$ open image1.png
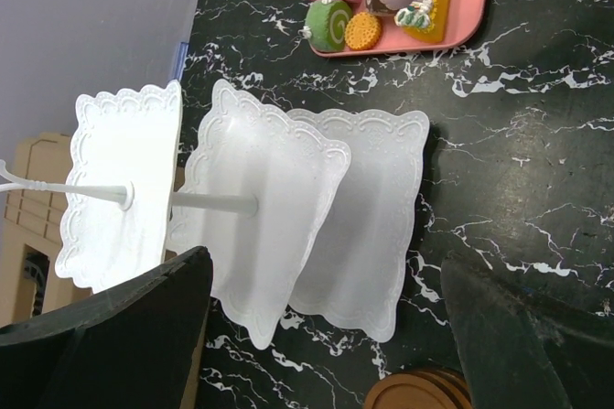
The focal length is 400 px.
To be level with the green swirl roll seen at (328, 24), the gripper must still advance 37.8 centimeters.
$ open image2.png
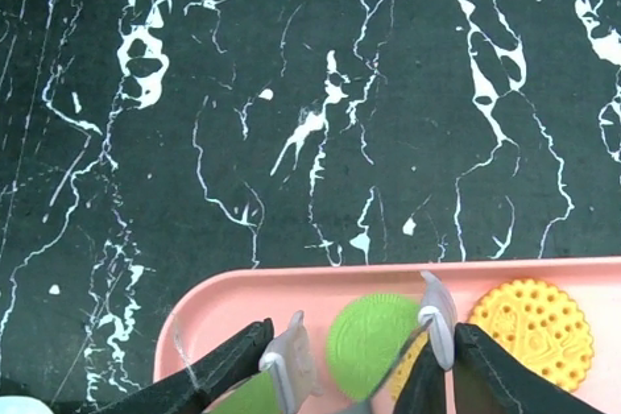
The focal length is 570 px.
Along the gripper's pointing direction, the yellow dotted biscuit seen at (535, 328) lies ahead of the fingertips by 3.6 centimeters.
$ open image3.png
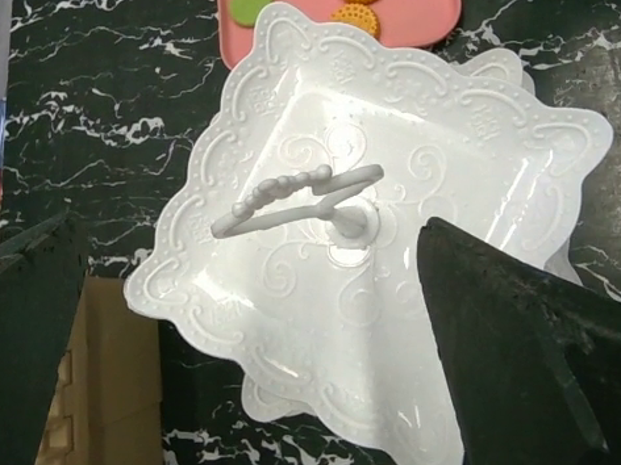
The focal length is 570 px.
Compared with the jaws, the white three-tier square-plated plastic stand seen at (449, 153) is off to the right.
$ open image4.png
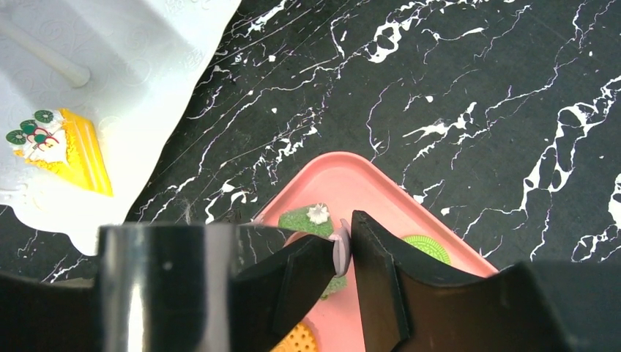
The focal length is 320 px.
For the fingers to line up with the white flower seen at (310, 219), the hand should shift 0.8 centimeters right.
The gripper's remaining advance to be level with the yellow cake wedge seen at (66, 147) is 8.7 centimeters.
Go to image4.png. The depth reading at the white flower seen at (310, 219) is 19.6 centimeters.
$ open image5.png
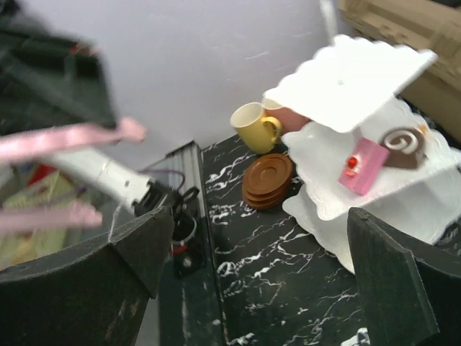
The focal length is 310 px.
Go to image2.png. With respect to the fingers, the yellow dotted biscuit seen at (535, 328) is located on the right.
